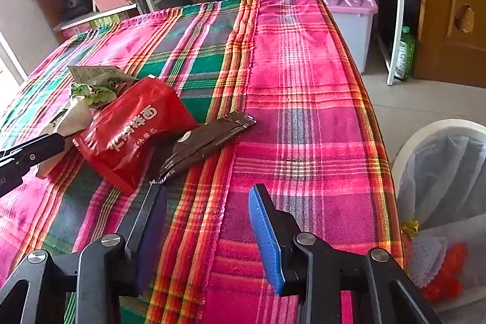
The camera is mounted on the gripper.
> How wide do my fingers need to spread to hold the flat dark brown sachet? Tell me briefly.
The real width of the flat dark brown sachet is roughly 23 mm.
